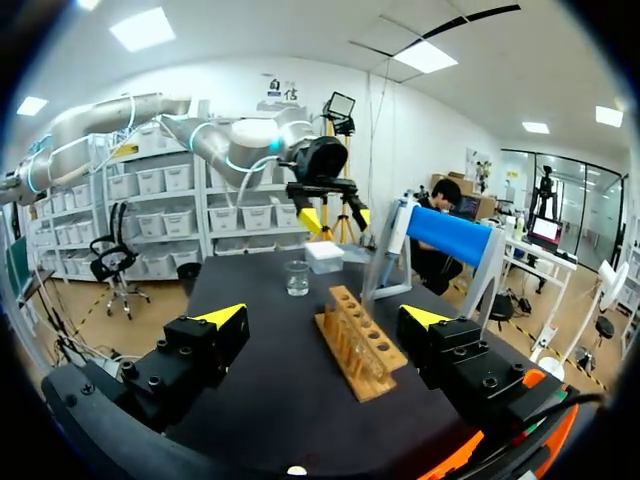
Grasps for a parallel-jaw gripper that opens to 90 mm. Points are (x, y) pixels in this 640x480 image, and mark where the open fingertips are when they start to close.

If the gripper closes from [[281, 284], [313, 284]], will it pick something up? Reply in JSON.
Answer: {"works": false, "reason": "slips"}

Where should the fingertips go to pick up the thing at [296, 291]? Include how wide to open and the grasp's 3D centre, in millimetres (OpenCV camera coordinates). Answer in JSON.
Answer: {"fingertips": [[282, 275], [312, 275]], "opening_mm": 82, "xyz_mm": [-73, 116, 566]}

